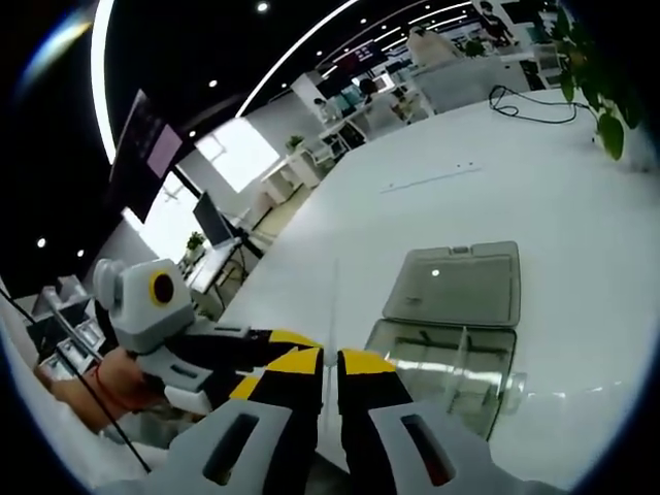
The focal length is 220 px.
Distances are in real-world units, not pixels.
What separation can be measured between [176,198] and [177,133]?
429.8 cm

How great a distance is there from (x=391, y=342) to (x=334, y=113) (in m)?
4.368

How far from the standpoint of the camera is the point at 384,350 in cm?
24.2

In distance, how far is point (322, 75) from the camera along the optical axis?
433.1 cm

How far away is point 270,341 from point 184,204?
4.922m

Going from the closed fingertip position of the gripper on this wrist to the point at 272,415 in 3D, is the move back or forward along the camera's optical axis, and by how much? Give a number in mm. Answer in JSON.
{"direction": "back", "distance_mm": 74}

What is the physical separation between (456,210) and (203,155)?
5.385 meters

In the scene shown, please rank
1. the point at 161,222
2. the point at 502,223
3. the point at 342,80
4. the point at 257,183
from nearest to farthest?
the point at 502,223, the point at 342,80, the point at 161,222, the point at 257,183

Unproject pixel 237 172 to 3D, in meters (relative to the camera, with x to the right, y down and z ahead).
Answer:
(-2.201, -1.892, 4.595)

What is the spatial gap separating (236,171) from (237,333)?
5.293 metres

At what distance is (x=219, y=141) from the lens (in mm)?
4277

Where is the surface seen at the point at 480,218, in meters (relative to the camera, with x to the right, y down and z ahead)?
(0.243, -0.056, 0.293)

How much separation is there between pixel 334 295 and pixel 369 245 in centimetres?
12.3

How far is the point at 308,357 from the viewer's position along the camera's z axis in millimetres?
95

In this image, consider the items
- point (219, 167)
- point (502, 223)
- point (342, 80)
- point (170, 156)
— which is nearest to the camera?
point (502, 223)

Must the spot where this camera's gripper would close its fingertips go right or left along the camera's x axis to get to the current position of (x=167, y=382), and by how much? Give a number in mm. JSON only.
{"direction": "left", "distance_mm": 103}

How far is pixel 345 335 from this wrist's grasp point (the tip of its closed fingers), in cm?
20.1

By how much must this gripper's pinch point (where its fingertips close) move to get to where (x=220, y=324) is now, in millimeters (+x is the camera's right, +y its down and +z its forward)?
(-106, 4, 50)

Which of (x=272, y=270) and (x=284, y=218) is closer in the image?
(x=272, y=270)

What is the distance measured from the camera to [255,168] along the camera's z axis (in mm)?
4832

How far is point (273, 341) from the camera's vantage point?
6.08 inches

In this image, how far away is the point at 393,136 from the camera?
0.895 metres

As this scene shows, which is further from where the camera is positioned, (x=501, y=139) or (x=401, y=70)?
(x=401, y=70)

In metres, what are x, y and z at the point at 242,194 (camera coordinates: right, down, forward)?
(-2.053, -1.363, 4.689)

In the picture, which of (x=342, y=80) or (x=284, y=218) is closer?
(x=342, y=80)

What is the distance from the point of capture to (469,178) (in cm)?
36.8

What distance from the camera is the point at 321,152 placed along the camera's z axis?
11.159ft
